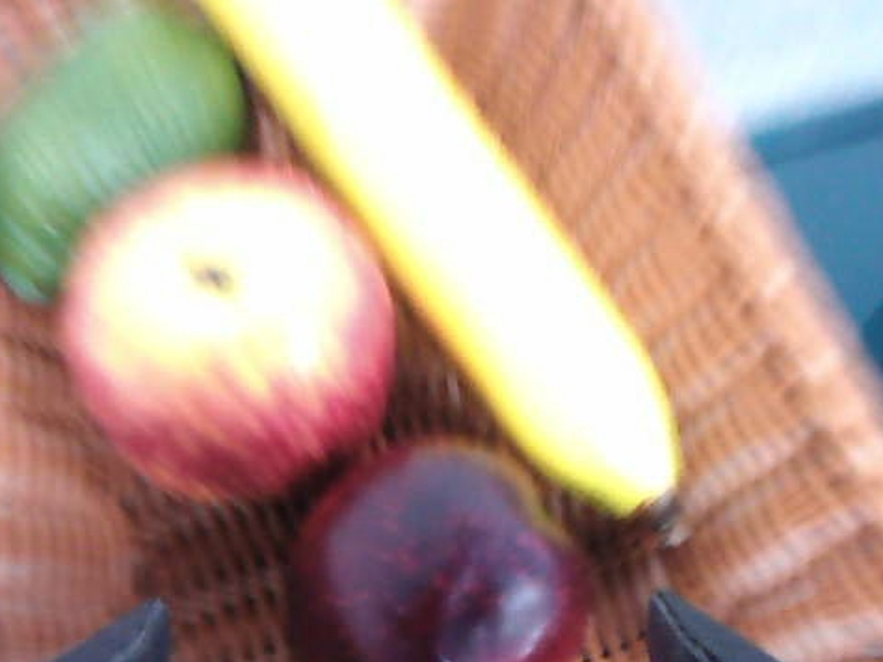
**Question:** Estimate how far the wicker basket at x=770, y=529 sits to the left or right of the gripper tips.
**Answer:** right: 7.7 centimeters

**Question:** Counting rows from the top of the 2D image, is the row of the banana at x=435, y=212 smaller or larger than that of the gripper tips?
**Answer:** smaller

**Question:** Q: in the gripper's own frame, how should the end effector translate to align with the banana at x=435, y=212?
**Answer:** right: 0.5 centimeters / up: 4.7 centimeters

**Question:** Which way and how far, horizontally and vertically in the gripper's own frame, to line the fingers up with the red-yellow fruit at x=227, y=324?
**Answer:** left: 3.6 centimeters / up: 3.1 centimeters

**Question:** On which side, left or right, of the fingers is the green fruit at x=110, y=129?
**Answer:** left

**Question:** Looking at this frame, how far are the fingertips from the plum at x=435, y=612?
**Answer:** approximately 2.7 centimeters

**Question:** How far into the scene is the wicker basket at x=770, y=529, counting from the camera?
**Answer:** approximately 18.4 centimeters

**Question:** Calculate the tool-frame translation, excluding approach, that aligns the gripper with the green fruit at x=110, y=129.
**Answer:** left: 7.1 centimeters / up: 6.5 centimeters

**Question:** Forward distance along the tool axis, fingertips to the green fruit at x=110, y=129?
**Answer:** approximately 10.4 centimeters

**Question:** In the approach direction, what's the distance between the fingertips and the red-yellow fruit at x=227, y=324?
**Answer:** approximately 5.3 centimeters

